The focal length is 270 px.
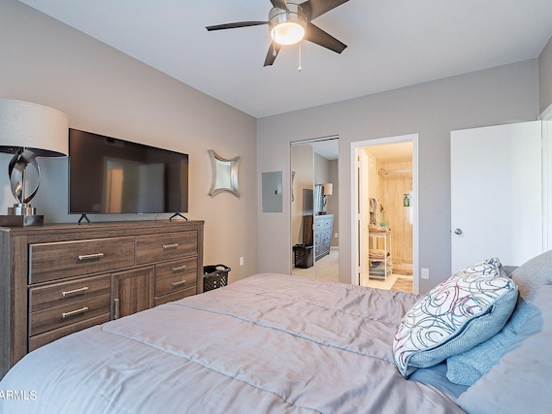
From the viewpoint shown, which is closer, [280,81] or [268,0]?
[268,0]

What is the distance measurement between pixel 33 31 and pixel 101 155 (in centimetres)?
103

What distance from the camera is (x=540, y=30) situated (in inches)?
93.3

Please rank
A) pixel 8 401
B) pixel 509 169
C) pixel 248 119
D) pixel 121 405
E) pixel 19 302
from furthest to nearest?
pixel 248 119 → pixel 509 169 → pixel 19 302 → pixel 8 401 → pixel 121 405

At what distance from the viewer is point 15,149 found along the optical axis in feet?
6.32

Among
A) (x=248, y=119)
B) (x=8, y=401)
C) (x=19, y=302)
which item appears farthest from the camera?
(x=248, y=119)

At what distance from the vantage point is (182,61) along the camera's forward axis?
9.42 feet

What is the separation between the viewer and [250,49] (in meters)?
2.65

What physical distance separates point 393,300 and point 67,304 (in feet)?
6.94

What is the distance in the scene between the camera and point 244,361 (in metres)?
0.94

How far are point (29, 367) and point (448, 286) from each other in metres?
1.51

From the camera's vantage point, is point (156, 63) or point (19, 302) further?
point (156, 63)

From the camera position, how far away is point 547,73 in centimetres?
255

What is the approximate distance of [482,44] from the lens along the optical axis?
2.57 m

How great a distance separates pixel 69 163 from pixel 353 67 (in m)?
2.84

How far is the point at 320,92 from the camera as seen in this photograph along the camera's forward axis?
3.65 m

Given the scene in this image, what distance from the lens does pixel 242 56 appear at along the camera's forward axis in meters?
2.77

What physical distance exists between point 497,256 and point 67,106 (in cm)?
428

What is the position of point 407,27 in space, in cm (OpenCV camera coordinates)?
(112, -152, 233)

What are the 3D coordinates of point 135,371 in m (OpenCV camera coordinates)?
(-0.44, 0.52, 0.87)

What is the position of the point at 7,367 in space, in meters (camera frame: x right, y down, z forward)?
(-1.59, 0.96, 1.64)

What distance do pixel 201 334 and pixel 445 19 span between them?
9.47 ft

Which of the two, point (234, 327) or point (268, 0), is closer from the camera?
point (234, 327)
